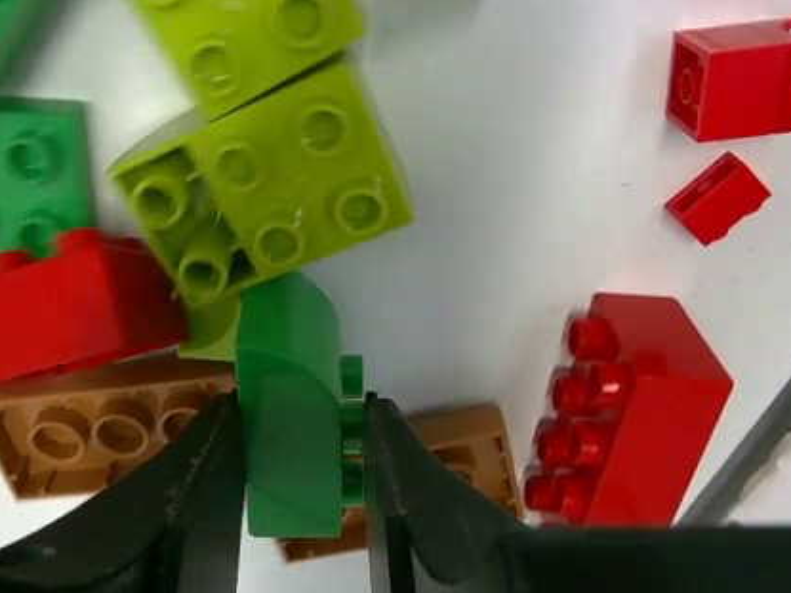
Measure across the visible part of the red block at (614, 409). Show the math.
True size ≈ 3.5 cm
Edges: (551, 391), (710, 438)
Apparent size = √((710 − 551)² + (438 − 391)²) = 166 px
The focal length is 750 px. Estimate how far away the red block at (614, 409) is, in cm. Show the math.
Depth = focal length × true size ÷ apparent size = 750 × 3.5 ÷ 166 = 15.8 cm
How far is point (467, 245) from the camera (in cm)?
16.0
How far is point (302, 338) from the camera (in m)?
0.139
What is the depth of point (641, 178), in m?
0.151
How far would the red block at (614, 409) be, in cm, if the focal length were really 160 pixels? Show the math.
Depth = focal length × true size ÷ apparent size = 160 × 3.5 ÷ 166 = 3.4 cm
